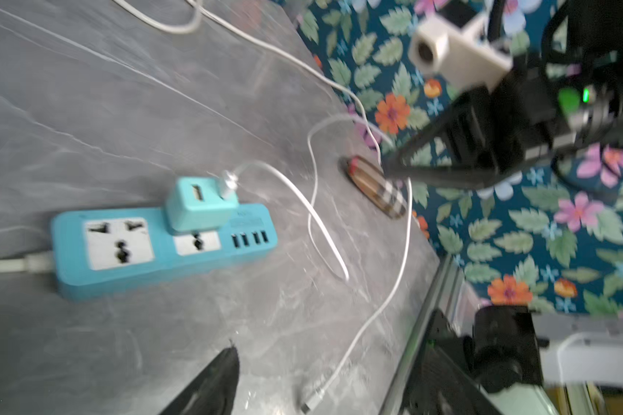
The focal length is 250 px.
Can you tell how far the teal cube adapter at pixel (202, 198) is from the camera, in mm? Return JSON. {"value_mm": 179}
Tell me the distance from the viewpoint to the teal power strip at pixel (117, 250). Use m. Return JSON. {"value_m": 0.169}
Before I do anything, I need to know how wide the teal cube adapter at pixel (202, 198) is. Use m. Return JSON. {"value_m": 0.054}
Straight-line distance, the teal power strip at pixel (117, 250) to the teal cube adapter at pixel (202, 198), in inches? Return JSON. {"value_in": 2.5}
